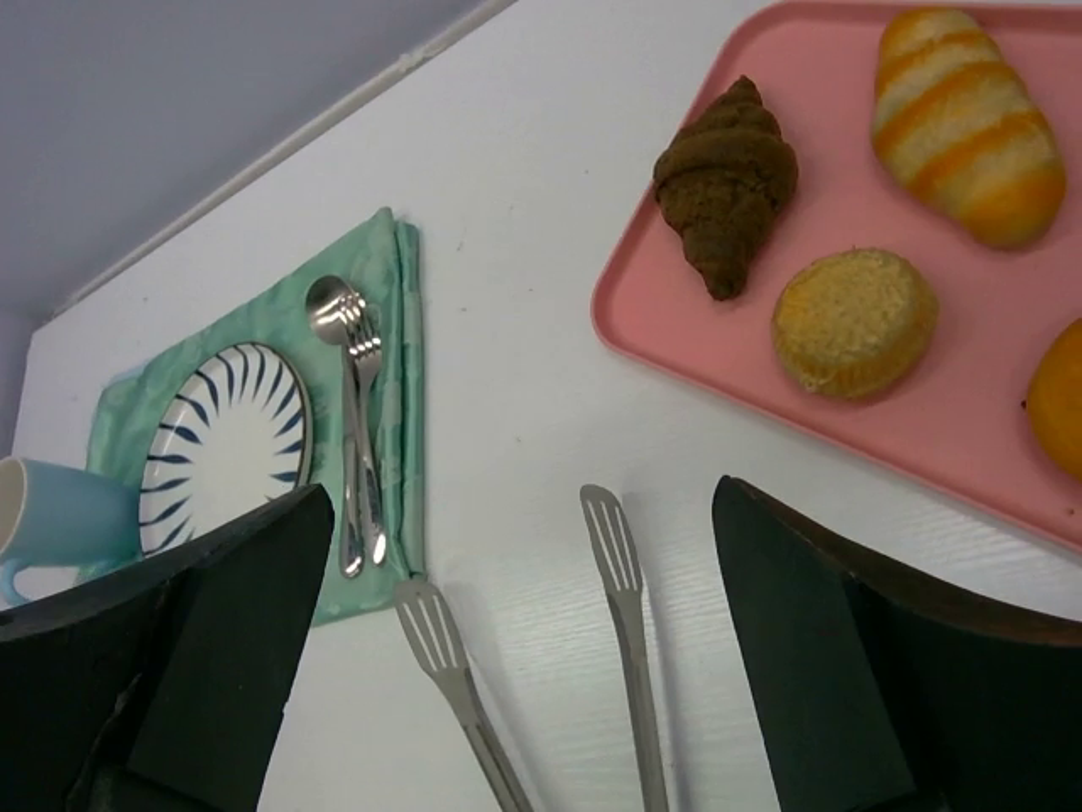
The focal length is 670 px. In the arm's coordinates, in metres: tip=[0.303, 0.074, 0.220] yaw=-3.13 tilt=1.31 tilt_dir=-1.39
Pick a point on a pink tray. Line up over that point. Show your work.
Pink tray: pixel (814, 406)
Where the gripper would land: (758, 588)
Gap right in the picture ≈ 0.037 m
Gap up in the picture ≈ 0.079 m
Picture right, in the arm's axes = (cos(yaw), sin(yaw)) = (cos(-3.13), sin(-3.13)) = (-1.000, -0.012)
Picture up, in the arm's axes = (-sin(yaw), cos(yaw)) = (0.012, -1.000)
Move = gap right * picture right + gap up * picture up = 0.037 * (-1.000, -0.012) + 0.079 * (0.012, -1.000) = (-0.036, -0.079) m
Goal = tip + move = (0.303, 0.074) + (-0.036, -0.079) = (0.267, -0.005) m
Length of the move = sqrt((-0.036)^2 + (-0.079)^2) = 0.087 m
Already lined up (within 0.02 m)? 0.087 >= 0.02, so no
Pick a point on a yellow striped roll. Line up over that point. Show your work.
Yellow striped roll: pixel (967, 122)
Where the gripper would land: (758, 588)
Gap right in the picture ≈ 0.120 m
Gap up in the picture ≈ 0.172 m
Picture right, in the arm's axes = (cos(yaw), sin(yaw)) = (cos(-3.13), sin(-3.13)) = (-1.000, -0.012)
Picture up, in the arm's axes = (-sin(yaw), cos(yaw)) = (0.012, -1.000)
Move = gap right * picture right + gap up * picture up = 0.120 * (-1.000, -0.012) + 0.172 * (0.012, -1.000) = (-0.118, -0.173) m
Goal = tip + move = (0.303, 0.074) + (-0.118, -0.173) = (0.185, -0.099) m
Length of the move = sqrt((-0.118)^2 + (-0.173)^2) = 0.209 m
Already lined up (within 0.02 m)? 0.209 >= 0.02, so no
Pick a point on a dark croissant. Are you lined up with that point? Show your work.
Dark croissant: pixel (726, 186)
Where the gripper would land: (758, 588)
Gap right in the picture ≈ 0.022 m, ignoring height (the point only appears left of the landing spot because of the viewpoint)
Gap up in the picture ≈ 0.178 m
Picture right, in the arm's axes = (cos(yaw), sin(yaw)) = (cos(-3.13), sin(-3.13)) = (-1.000, -0.012)
Picture up, in the arm's axes = (-sin(yaw), cos(yaw)) = (0.012, -1.000)
Move = gap right * picture right + gap up * picture up = 0.022 * (-1.000, -0.012) + 0.178 * (0.012, -1.000) = (-0.020, -0.178) m
Goal = tip + move = (0.303, 0.074) + (-0.020, -0.178) = (0.283, -0.104) m
Length of the move = sqrt((-0.020)^2 + (-0.178)^2) = 0.179 m
Lined up (within 0.02 m)? 0.179 >= 0.02, so no
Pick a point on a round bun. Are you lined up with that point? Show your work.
Round bun: pixel (857, 317)
Where the gripper would land: (758, 588)
Gap right in the picture ≈ 0.065 m
Gap up in the picture ≈ 0.098 m
Picture right, in the arm's axes = (cos(yaw), sin(yaw)) = (cos(-3.13), sin(-3.13)) = (-1.000, -0.012)
Picture up, in the arm's axes = (-sin(yaw), cos(yaw)) = (0.012, -1.000)
Move = gap right * picture right + gap up * picture up = 0.065 * (-1.000, -0.012) + 0.098 * (0.012, -1.000) = (-0.064, -0.099) m
Goal = tip + move = (0.303, 0.074) + (-0.064, -0.099) = (0.239, -0.025) m
Length of the move = sqrt((-0.064)^2 + (-0.099)^2) = 0.118 m
Lined up (within 0.02 m)? 0.118 >= 0.02, so no
